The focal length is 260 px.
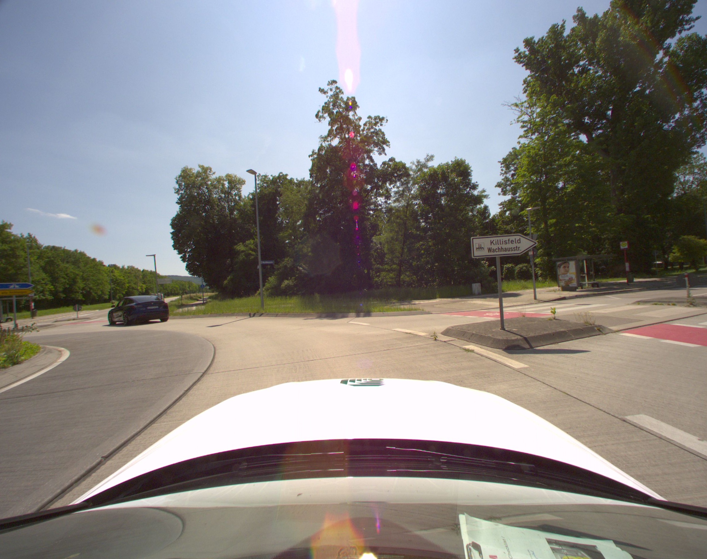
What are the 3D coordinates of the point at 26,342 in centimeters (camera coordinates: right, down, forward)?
(-783, 149, 625)

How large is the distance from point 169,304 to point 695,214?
77174 millimetres

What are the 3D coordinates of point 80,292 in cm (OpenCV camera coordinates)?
(-6935, 348, 6591)

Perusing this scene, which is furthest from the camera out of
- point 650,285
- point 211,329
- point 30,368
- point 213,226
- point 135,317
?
point 213,226

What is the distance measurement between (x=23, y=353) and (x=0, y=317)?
1298 inches

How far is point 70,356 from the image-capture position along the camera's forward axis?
634 centimetres

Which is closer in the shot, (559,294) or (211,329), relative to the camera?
(211,329)

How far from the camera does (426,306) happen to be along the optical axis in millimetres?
15513

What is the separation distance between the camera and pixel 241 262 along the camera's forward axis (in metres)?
38.6

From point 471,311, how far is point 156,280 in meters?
24.3

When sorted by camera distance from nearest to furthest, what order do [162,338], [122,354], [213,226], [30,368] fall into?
1. [30,368]
2. [122,354]
3. [162,338]
4. [213,226]

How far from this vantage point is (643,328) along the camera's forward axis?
257 inches

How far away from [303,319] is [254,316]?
14.3 ft

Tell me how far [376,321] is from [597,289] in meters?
17.8

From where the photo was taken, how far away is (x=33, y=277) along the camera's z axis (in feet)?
152

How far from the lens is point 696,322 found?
22.7 feet

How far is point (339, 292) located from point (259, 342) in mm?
20324

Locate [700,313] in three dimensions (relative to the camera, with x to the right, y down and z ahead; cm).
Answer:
(1034, 106, 800)

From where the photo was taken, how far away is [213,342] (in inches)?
296

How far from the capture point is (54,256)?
57087mm

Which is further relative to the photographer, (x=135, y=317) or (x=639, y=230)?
(x=639, y=230)

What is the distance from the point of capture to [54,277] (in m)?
55.9

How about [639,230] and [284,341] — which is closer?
[284,341]
